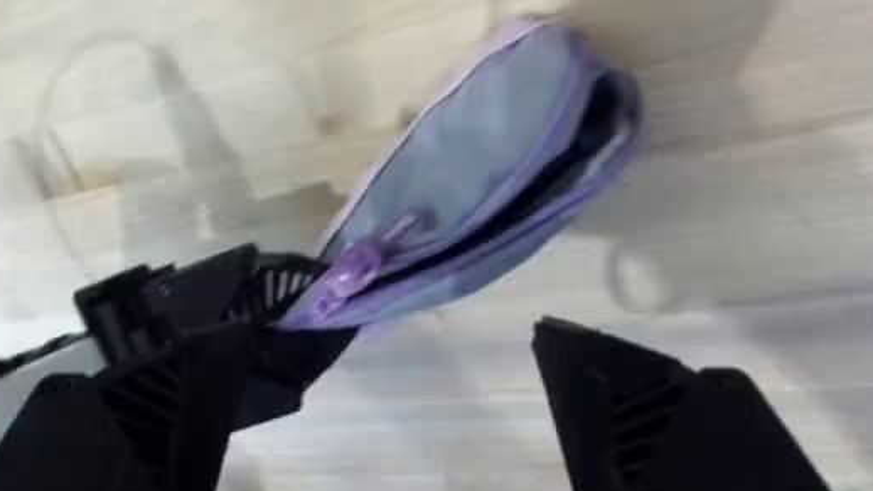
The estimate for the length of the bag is 166 mm.
